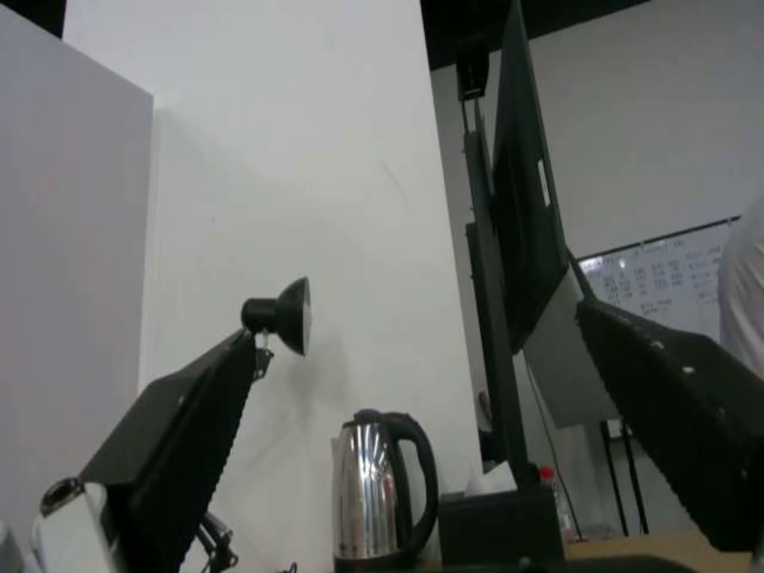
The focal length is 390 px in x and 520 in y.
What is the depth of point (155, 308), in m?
1.04
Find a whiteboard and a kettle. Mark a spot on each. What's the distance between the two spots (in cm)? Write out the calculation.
Whiteboard: at (661, 279), depth ~ 248.7 cm
Kettle: at (378, 538), depth ~ 69.5 cm
Gap in the image plane ~ 185.7 cm
Depth gap = 248.7 - 69.5 = 179.2 cm
Distance = sqrt(gap in the image plane**2 + depth gap**2) = sqrt(185.7**2 + 179.2**2) = 258.1 cm
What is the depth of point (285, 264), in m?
0.98
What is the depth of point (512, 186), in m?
0.99
